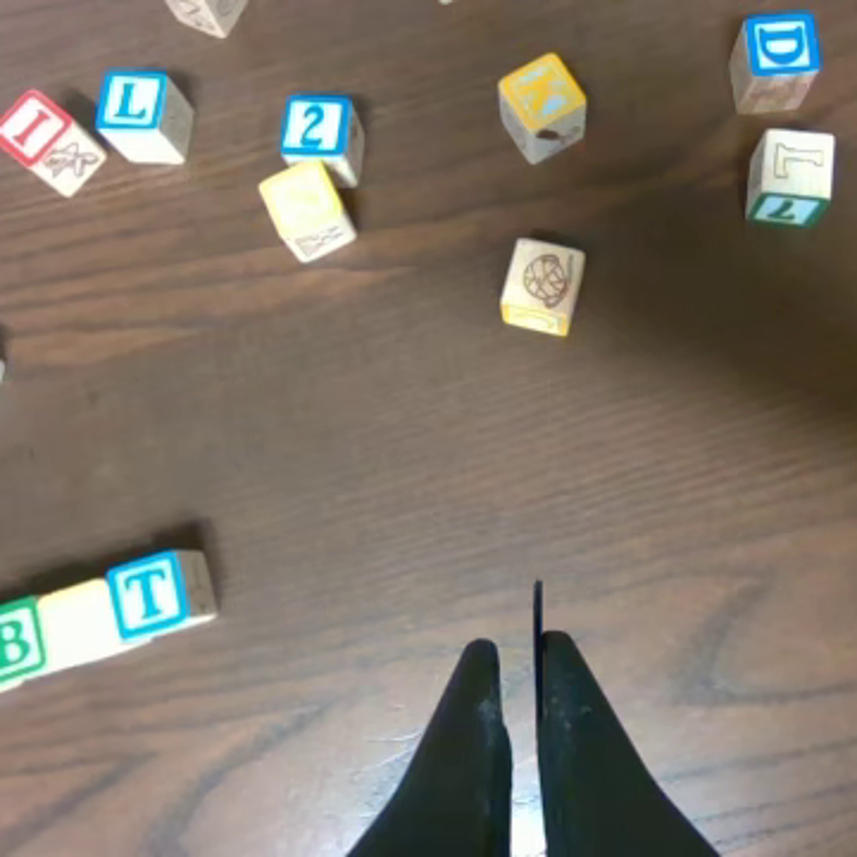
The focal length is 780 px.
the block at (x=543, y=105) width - 4 centimeters
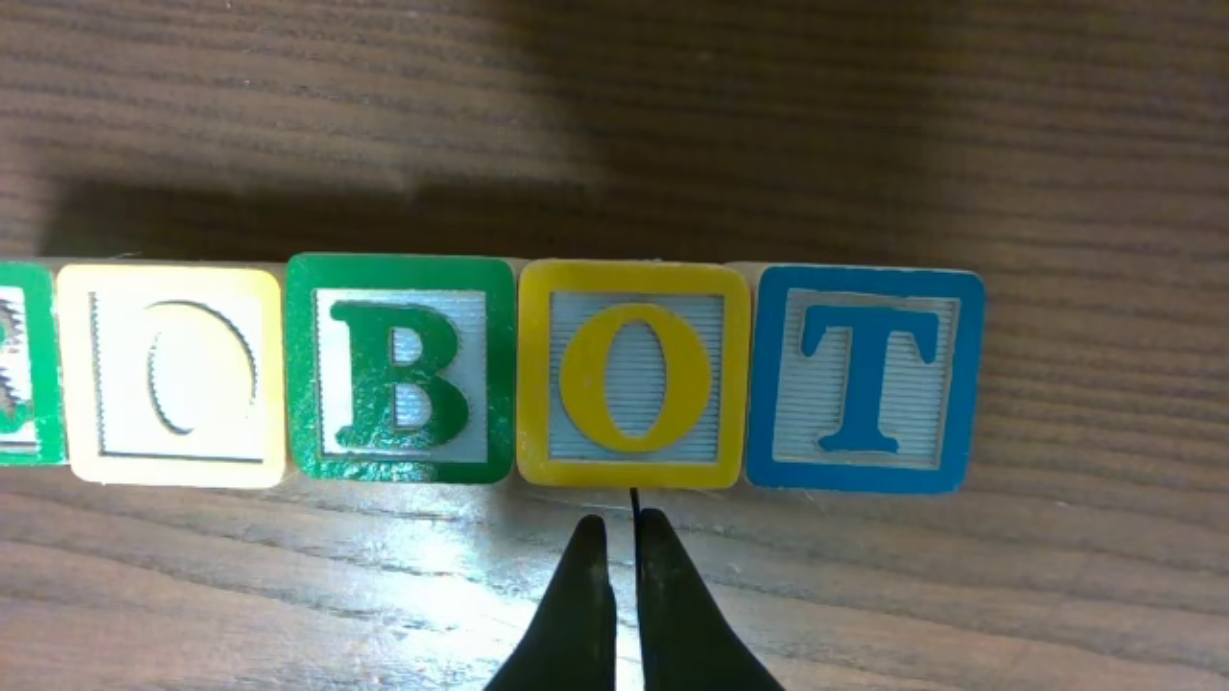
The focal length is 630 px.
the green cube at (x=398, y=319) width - 3 centimeters
